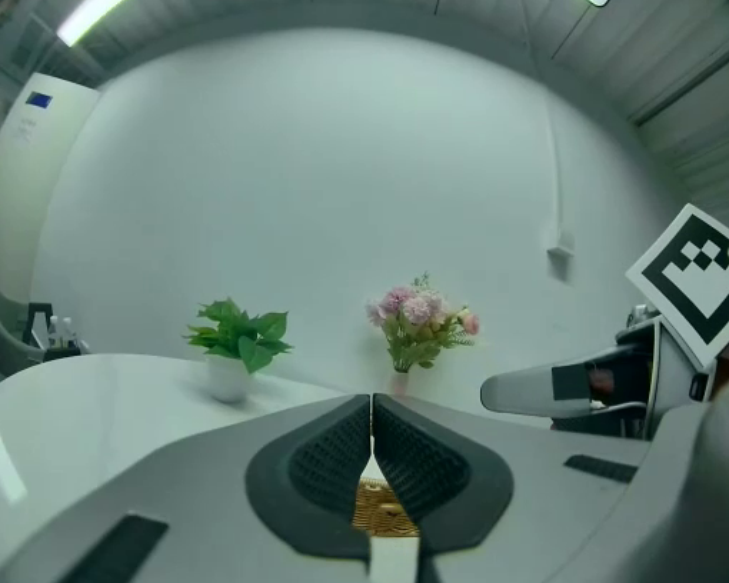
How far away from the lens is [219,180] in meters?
0.581

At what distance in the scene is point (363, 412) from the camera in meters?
0.096

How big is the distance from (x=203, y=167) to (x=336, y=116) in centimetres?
48.4

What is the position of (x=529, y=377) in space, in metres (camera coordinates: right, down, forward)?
(0.111, 0.059, 0.118)

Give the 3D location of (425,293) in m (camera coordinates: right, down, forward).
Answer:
(0.109, 0.004, 0.380)

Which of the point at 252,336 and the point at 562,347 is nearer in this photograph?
the point at 252,336

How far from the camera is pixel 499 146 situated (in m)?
0.588

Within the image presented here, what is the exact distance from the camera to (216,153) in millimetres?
588

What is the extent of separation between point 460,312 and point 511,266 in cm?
29.2

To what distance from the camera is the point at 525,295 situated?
0.568 meters

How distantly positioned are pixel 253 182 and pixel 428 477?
74.9 cm

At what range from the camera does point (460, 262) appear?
0.568 metres

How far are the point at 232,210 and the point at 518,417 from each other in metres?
1.090

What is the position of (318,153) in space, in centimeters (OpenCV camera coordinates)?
(-14.2, -41.8, 58.3)

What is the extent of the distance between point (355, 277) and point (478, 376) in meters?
0.452

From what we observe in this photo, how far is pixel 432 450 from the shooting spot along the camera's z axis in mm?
64

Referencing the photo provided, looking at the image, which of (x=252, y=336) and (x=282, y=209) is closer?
(x=252, y=336)

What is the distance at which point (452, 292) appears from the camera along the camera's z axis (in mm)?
565

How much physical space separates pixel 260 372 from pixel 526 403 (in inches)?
22.92

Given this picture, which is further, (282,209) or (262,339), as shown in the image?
(282,209)

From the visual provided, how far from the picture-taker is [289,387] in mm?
499
